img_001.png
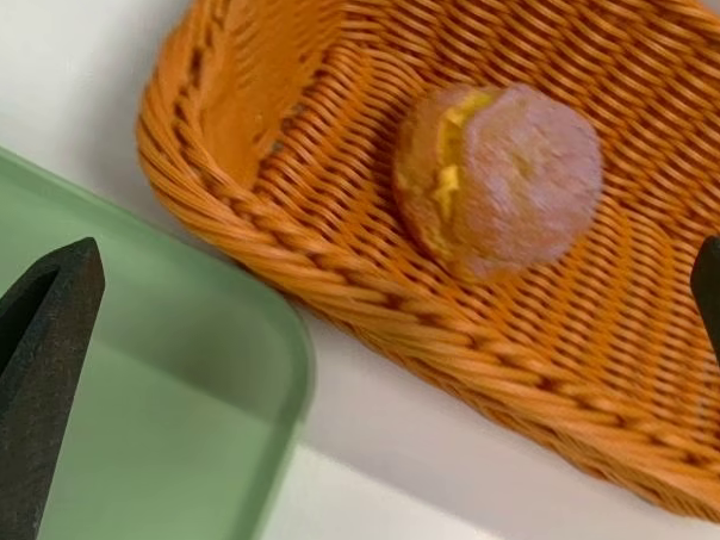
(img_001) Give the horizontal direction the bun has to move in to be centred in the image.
Left.
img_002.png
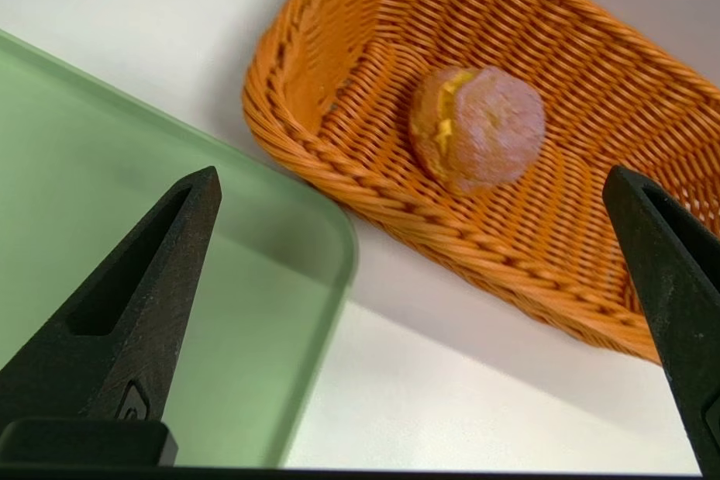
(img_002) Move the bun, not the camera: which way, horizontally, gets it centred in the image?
Left.
